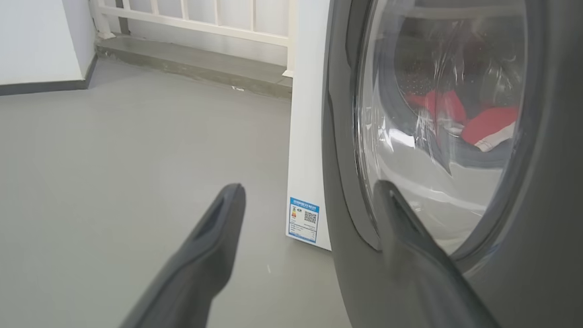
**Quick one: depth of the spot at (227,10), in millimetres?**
1217 millimetres

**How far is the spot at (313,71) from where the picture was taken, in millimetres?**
505 millimetres

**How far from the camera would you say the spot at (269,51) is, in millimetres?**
1313 millimetres

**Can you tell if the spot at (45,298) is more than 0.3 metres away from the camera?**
yep

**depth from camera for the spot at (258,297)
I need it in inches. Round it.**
26 inches

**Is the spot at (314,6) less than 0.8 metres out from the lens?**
yep

